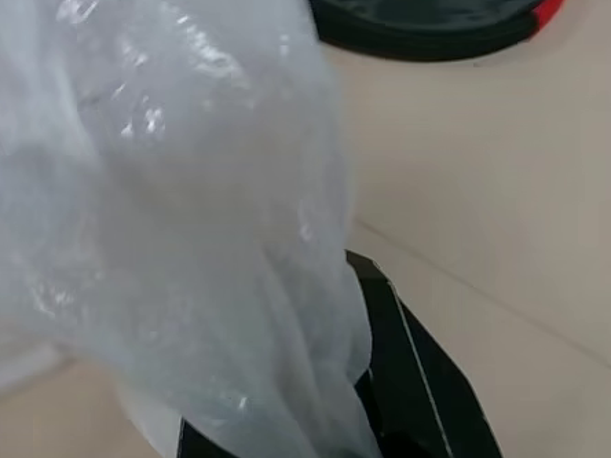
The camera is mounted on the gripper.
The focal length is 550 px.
Estimate depth: the point at column 513, row 21.
A: 30cm
B: 62cm
A
Estimate depth: the point at column 490, row 28.
A: 29cm
B: 71cm
C: 45cm
A
Estimate depth: the point at column 541, row 10.
A: 51cm
B: 86cm
C: 18cm
D: 31cm
D
Estimate depth: the point at column 457, row 51.
A: 28cm
B: 8cm
C: 15cm
A
Estimate depth: the point at column 464, row 396.
A: 3cm
B: 7cm
B
Estimate depth: the point at column 343, row 396.
A: 63cm
B: 14cm
C: 6cm
D: 29cm
C
Say the depth of the point at column 362, row 411.
A: 5cm
B: 6cm
B
Using depth, how far is the point at column 541, row 10 from the point at column 490, row 28?
A: 2cm
B: 8cm
C: 4cm
D: 14cm
C
